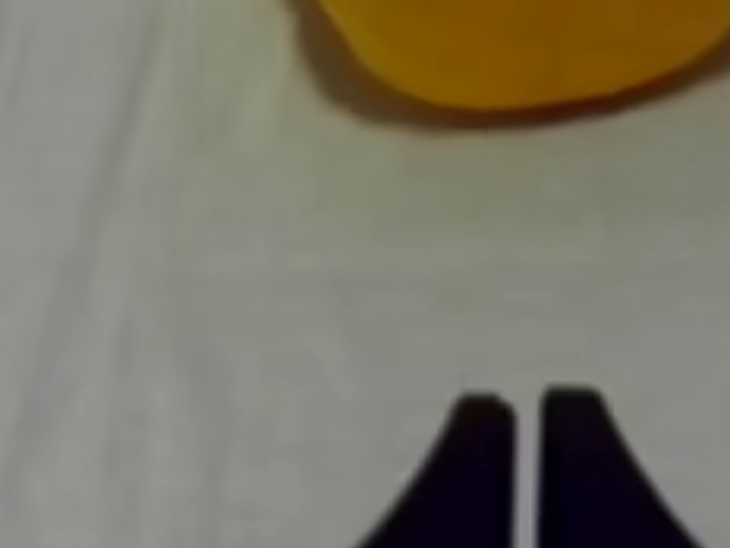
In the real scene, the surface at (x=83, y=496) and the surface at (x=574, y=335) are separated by 13.3 cm, point to point.
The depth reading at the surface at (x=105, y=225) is 36.1 cm.
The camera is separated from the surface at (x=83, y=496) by 30.4 cm.
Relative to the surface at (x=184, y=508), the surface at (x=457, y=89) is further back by 5.7 cm.
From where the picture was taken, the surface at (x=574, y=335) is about 31.4 cm away.
